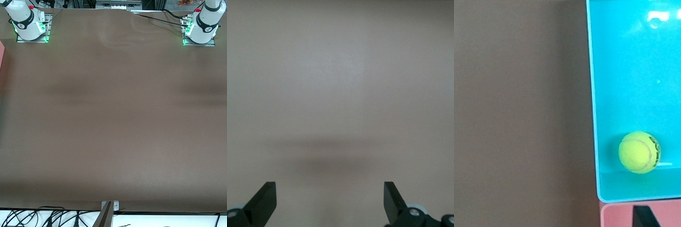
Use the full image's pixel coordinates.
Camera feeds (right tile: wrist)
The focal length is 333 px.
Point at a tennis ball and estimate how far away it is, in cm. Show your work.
Position in the image: (640, 152)
Edges: (618, 153), (660, 153)
Size in the image = 660 - 618 = 42 px
Real size ≈ 6.3 cm
Depth = focal length * real size / size in the image = 333 * 6.3 / 42 = 50.0 cm
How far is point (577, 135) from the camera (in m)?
0.564
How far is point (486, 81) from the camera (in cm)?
55.6
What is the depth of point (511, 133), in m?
0.563
